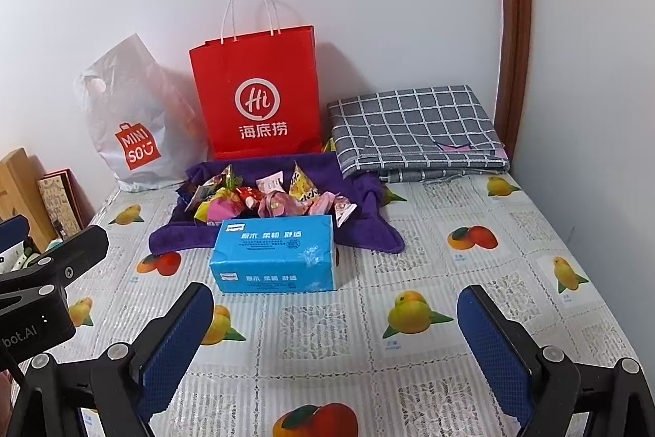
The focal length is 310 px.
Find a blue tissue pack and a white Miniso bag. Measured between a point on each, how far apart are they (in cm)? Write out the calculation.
Blue tissue pack: at (285, 253), depth ≈ 36.9 cm
White Miniso bag: at (144, 129), depth ≈ 52.3 cm
Offset in the image plane ≈ 37.4 cm
Depth offset = 52.3 - 36.9 = 15.4 cm
Straight-line distance = √(offset in the image plane² + depth offset²) = √(37.4² + 15.4²) = 40.4 cm
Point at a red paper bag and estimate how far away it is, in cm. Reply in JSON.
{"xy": [257, 83], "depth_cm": 53.3}
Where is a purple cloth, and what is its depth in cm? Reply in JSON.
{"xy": [364, 228], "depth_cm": 44.2}
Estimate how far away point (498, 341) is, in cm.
7.8
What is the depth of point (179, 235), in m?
0.449
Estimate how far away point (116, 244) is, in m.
0.470
